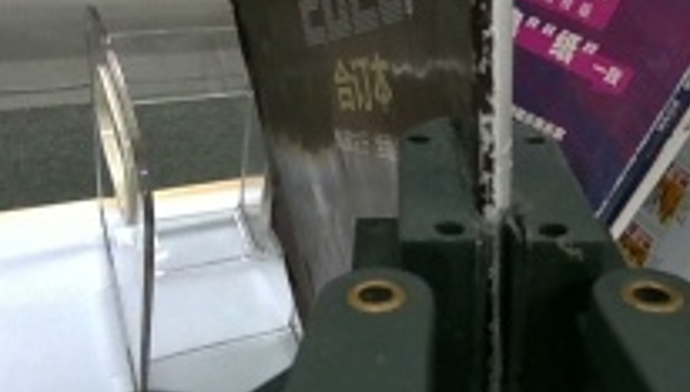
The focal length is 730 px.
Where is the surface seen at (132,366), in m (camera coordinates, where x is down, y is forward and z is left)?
(0.077, 0.349, 0.095)

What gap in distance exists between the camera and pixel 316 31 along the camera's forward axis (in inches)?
7.12

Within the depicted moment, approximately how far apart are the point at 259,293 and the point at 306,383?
35.3 centimetres

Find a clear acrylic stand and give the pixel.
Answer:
(159, 206)

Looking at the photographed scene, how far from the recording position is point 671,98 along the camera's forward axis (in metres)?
0.24

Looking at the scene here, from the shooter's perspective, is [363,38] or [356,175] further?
[356,175]

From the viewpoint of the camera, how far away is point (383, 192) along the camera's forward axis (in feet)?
0.54

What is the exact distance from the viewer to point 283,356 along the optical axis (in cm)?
37.8

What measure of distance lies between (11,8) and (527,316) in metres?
2.09

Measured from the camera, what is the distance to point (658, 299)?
72 millimetres

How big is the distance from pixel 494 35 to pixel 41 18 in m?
2.03

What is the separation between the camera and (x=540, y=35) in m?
0.28

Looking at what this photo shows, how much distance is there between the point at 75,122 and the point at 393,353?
5.376 feet

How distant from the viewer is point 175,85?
1.251 ft

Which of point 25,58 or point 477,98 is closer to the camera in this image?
point 477,98

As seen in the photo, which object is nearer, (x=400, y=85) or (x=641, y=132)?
(x=400, y=85)

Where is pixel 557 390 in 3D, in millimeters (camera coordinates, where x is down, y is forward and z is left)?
(22, 84, -25)

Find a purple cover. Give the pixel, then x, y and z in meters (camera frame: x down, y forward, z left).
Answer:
[668,1], at (-0.067, 0.237, -0.112)

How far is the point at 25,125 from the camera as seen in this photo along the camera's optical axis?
5.109ft
